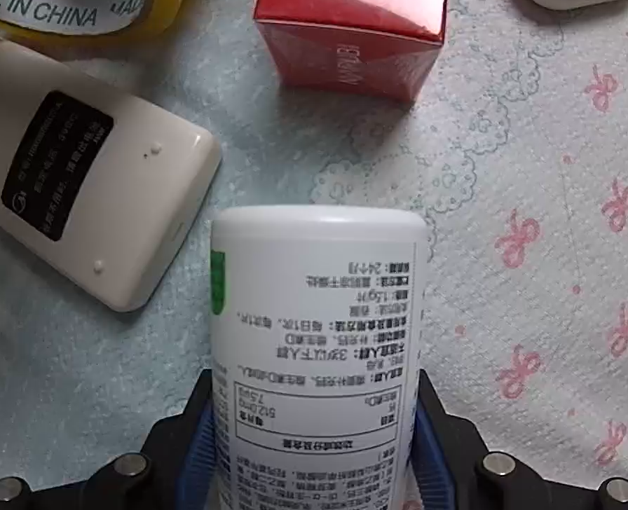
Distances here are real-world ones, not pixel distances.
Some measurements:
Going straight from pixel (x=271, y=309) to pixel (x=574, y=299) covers 92 mm.
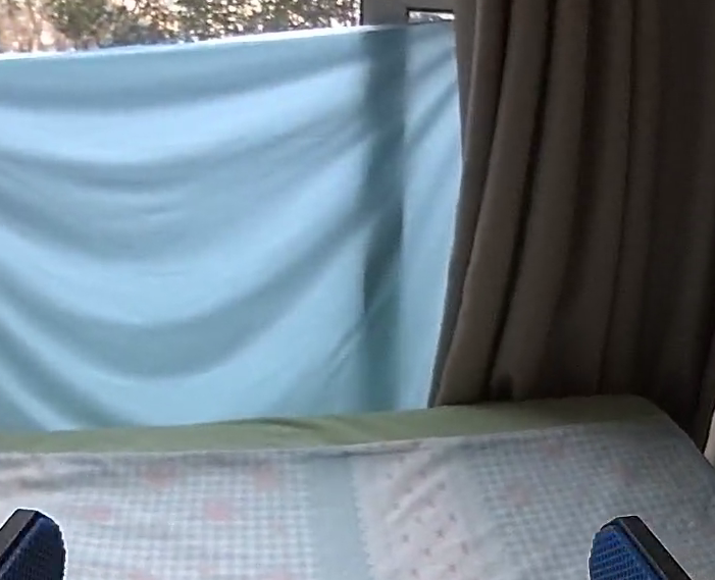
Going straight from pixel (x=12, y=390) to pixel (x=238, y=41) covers 840 mm.
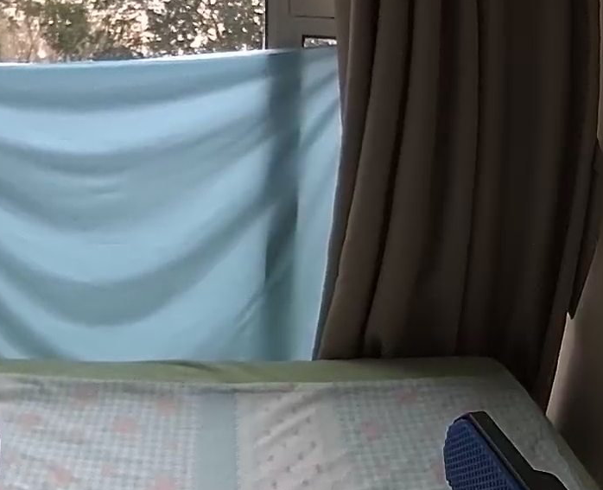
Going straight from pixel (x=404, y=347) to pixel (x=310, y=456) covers 424 mm.
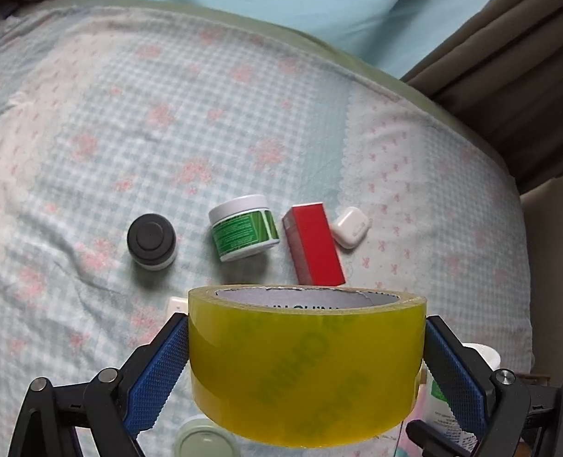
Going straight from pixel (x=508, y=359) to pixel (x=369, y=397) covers 602 mm.
